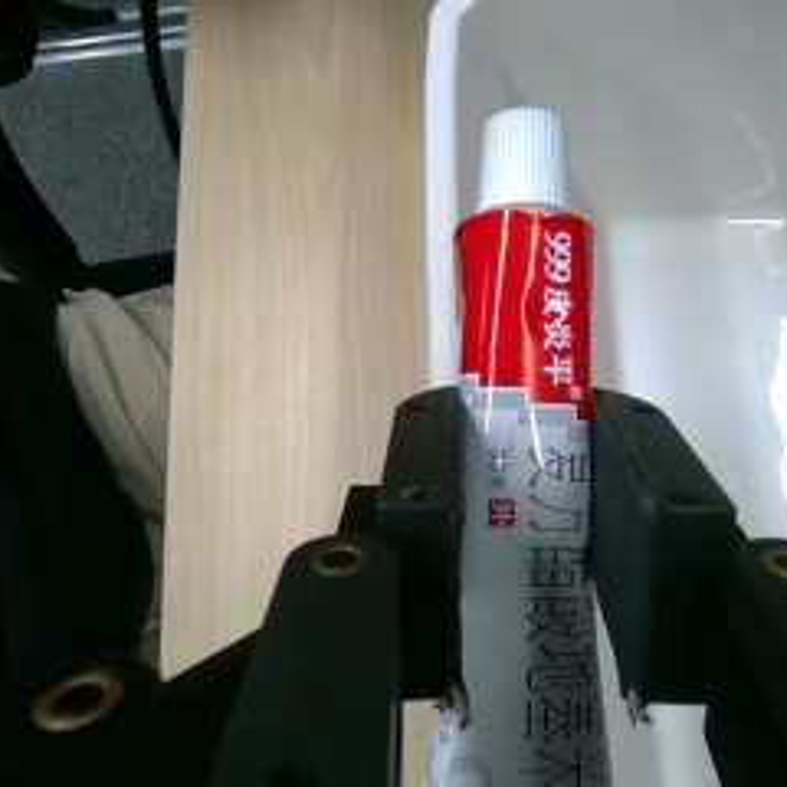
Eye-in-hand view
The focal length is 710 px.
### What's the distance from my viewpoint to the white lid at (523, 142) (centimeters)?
9.2

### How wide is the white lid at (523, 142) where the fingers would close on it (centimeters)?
1.1

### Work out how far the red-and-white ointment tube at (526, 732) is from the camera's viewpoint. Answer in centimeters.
7.9

